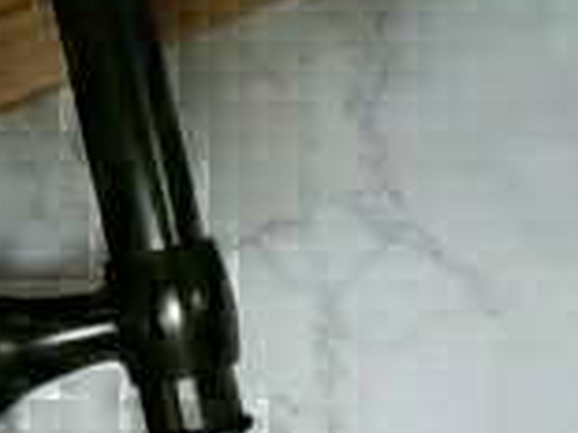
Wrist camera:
the dark bar handle at pixel (110,87) range from camera ... 0.240 m.
the spot at (83,207) distance from lens ... 0.319 m.
the spot at (371,50) depth from viewpoint ... 0.324 m.
lens-to-spot at (39,356) distance ... 0.235 m.
the spot at (404,188) depth estimate ... 0.327 m.
